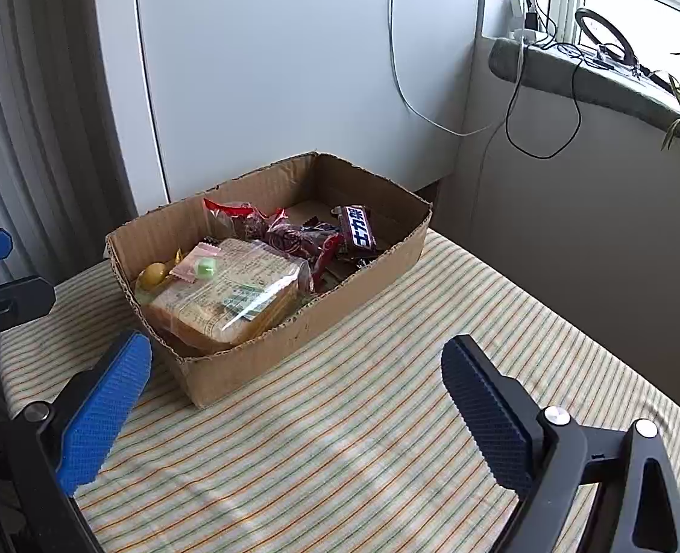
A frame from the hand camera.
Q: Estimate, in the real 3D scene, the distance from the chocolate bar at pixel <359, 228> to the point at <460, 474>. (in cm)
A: 22.0 cm.
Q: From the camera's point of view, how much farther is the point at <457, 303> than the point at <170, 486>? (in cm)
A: 14.2 cm.
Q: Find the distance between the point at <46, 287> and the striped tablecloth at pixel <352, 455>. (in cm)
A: 20.2 cm.
